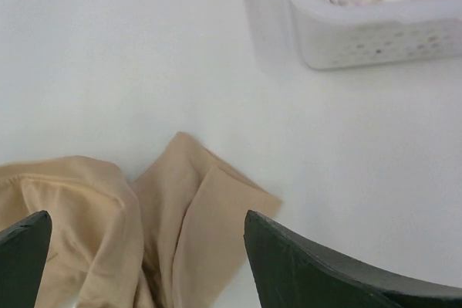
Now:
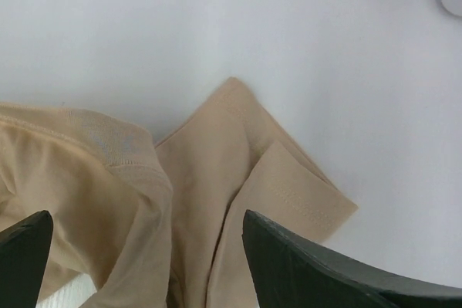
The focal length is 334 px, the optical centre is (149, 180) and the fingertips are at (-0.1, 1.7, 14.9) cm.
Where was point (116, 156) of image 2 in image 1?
[98, 181]
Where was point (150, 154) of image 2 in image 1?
[120, 177]
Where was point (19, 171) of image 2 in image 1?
[41, 205]
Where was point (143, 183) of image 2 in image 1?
[114, 193]
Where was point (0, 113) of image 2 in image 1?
[28, 172]
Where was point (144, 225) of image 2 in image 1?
[118, 221]
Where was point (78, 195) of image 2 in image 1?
[78, 213]
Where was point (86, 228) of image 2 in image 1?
[85, 232]
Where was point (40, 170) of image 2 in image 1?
[54, 203]
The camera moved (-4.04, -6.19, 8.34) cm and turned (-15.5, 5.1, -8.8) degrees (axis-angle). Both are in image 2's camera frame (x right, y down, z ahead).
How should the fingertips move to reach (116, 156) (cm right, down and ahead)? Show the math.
Match in image 1: (98, 181)
Lens distortion: small
Without the rotation = (98, 181) rotated by (15.5, -5.1, 8.8) degrees = (72, 77)
Disparity in y = 77 - 156 = -79 px
Pixels from centre = 77 - 180 = -103 px
Depth = (focal length * move down - pixels from centre * move ahead) / disparity = (334 * (-6.19) - (-103) * 8.34) / (-79) = (-2067.46 - (-859.02)) / (-79) = -1208.44 / (-79) = 15.3 cm
Right of the camera = (x - centre x) * depth / focal length = (116 - 149) * 15.3 / 334 = -1.5 cm
Down from the camera = (y - centre y) * depth / focal length = (156 - 180) * 15.3 / 334 = -1.1 cm
Offset = (right, down, depth) - fingertips = (-1.5, -1.1, 15.3) - (-0.1, 1.7, 14.9) = (-1.4, -2.8, 0.4) cm
Is that point where the fingertips would close? no
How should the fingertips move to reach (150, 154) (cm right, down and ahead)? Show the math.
Match in image 1: (120, 177)
Lens distortion: small
Without the rotation = (120, 177) rotated by (15.5, -5.1, 8.8) degrees = (96, 77)
Disparity in y = 77 - 154 = -77 px
Pixels from centre = 77 - 180 = -103 px
Depth = (focal length * move down - pixels from centre * move ahead) / disparity = (334 * (-6.19) - (-103) * 8.34) / (-77) = (-2067.46 - (-859.02)) / (-77) = -1208.44 / (-77) = 15.7 cm
Right of the camera = (x - centre x) * depth / focal length = (150 - 149) * 15.7 / 334 = 0.0 cm
Down from the camera = (y - centre y) * depth / focal length = (154 - 180) * 15.7 / 334 = -1.2 cm
Offset = (right, down, depth) - fingertips = (0.0, -1.2, 15.7) - (-0.1, 1.7, 14.9) = (0.1, -2.9, 0.8) cm
Is that point where the fingertips would close? no
